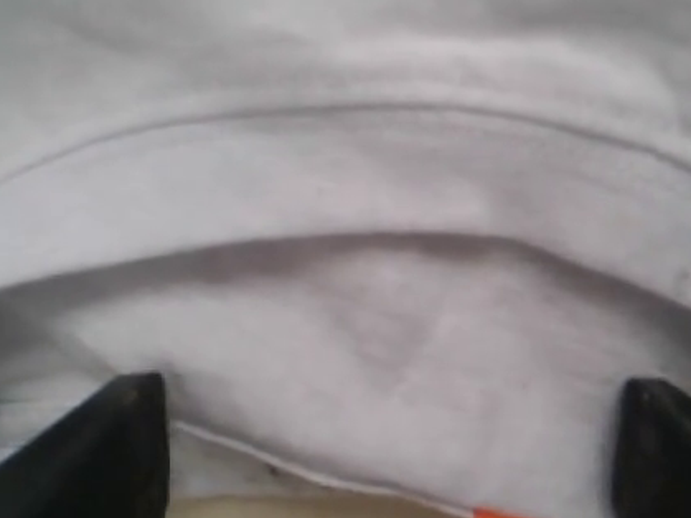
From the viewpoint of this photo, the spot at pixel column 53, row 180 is 112mm away.
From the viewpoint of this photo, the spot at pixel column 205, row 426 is 123mm away.
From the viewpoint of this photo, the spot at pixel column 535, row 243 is 105mm away.
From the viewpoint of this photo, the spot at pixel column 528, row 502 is 119mm away.
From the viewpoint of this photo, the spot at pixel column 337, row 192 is 106mm away.
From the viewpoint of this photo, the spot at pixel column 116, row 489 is 102mm away.
